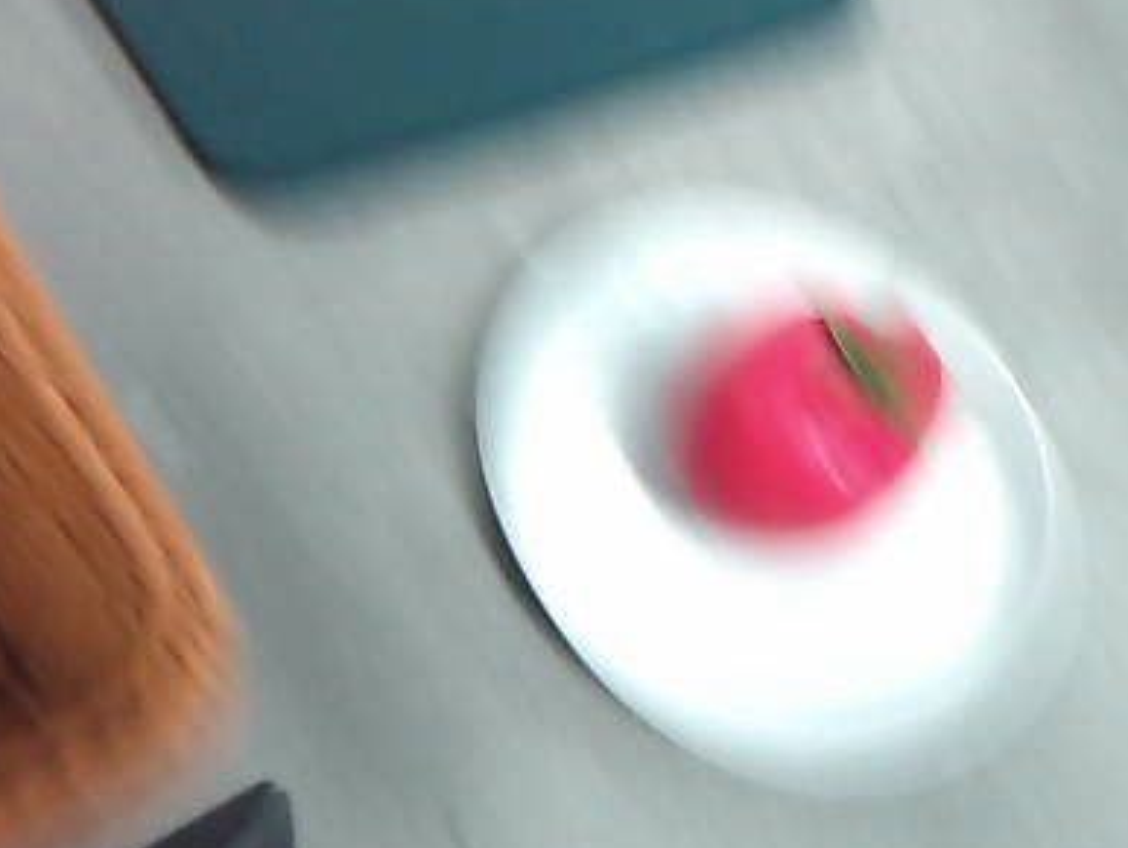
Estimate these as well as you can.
Q: Tell me the width of the tomato seen at x=805, y=416 in the real world. Answer in a sentence.
A: The width of the tomato seen at x=805, y=416 is 72 mm.
Q: Tell me how far it is between the tomato seen at x=805, y=416 and the plate seen at x=869, y=653. Answer in a sentence.
A: The distance separating the tomato seen at x=805, y=416 and the plate seen at x=869, y=653 is roughly 84 mm.
Q: From where this photo was taken, how far away is the tomato seen at x=805, y=416? Answer in a sentence.
A: The estimated depth of the tomato seen at x=805, y=416 from the camera is 354 mm.
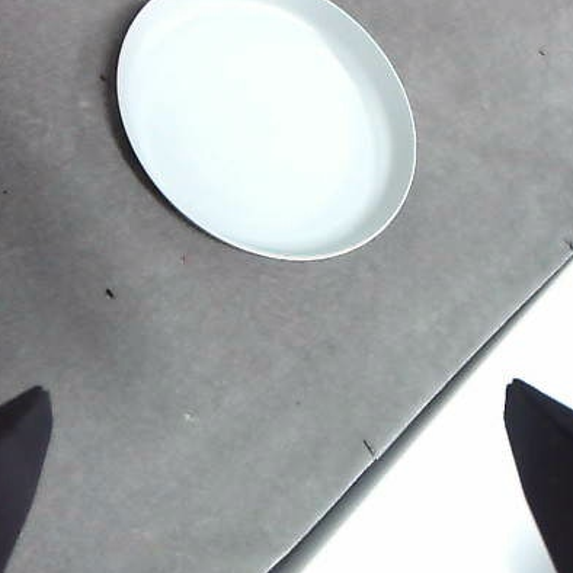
Q: Tell me the width of the plate seen at x=266, y=117 in the real world. Answer in a sentence.
A: The width of the plate seen at x=266, y=117 is 188 mm.
Q: From where this photo was taken, how far away is the plate seen at x=266, y=117? Answer in a sentence.
A: The estimated depth of the plate seen at x=266, y=117 from the camera is 399 mm.
